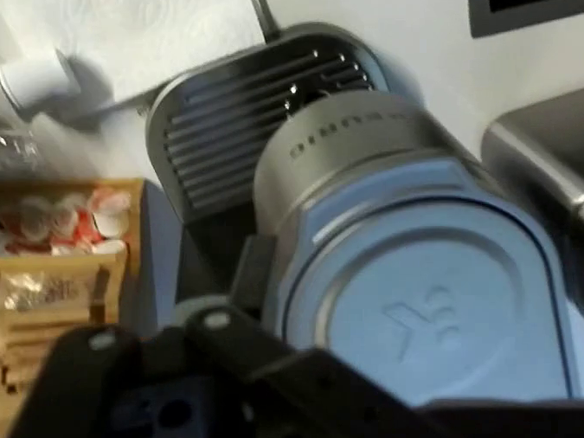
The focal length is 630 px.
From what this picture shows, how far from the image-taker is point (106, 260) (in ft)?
1.419

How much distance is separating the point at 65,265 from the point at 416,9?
34.1 cm

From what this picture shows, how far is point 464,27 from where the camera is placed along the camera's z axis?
1.755ft

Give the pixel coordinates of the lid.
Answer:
[431, 304]

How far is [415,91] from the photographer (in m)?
0.557

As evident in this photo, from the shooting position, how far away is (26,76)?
18.63 inches

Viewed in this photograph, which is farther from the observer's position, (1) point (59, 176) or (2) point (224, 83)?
(1) point (59, 176)

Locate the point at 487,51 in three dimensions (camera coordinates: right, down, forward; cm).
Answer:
(17.3, -14.8, 54.8)

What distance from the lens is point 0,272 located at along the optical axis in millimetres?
429

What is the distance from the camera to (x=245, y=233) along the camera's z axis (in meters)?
0.517

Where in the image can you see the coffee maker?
(356, 140)

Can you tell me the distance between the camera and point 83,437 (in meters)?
0.089

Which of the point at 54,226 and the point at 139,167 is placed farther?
the point at 139,167

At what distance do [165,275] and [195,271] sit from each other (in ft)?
0.312

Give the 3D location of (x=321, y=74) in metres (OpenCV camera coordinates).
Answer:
(0.024, -0.114, 0.497)

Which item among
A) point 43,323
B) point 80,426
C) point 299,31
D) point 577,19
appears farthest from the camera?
point 577,19

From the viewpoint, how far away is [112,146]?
1.805 feet

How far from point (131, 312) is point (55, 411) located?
352mm

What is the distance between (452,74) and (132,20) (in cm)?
27.4
